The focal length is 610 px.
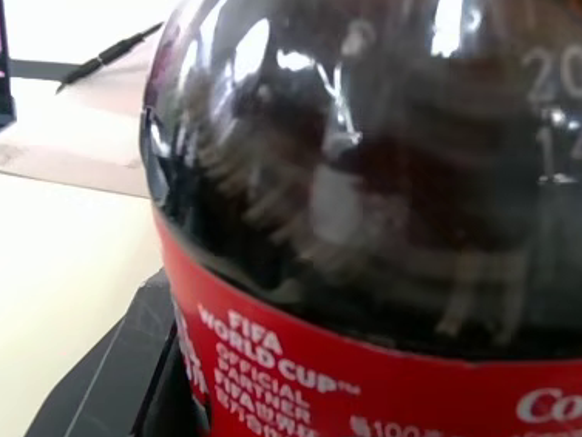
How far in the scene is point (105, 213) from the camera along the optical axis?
0.376 metres

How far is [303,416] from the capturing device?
5.4 cm

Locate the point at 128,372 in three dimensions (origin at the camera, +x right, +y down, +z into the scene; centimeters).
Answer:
(-1.7, 1.6, 6.6)

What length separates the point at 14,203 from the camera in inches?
15.24

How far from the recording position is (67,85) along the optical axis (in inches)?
20.70

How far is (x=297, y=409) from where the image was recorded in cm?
5.4

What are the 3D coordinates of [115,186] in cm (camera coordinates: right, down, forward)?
(-11.0, -2.0, 40.0)

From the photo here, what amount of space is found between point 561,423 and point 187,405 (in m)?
0.039

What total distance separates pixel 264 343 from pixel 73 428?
22 millimetres

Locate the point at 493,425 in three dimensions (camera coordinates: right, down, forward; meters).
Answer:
(0.017, 0.017, 0.049)

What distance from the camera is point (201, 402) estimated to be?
0.207ft

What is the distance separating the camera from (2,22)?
760mm

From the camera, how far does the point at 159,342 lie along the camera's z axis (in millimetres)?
69

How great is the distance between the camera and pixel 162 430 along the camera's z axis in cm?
6.3
